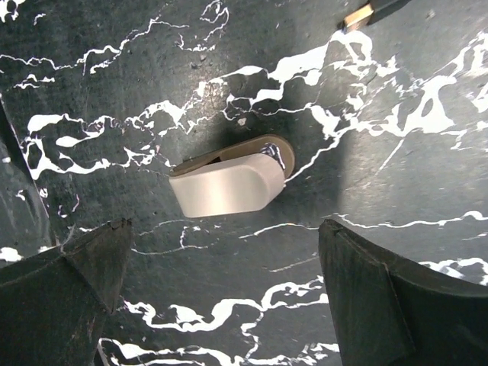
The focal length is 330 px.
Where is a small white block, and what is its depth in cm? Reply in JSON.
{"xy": [229, 183], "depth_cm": 14.6}
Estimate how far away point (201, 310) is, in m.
0.23
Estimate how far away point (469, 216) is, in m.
0.18
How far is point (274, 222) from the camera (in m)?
0.20
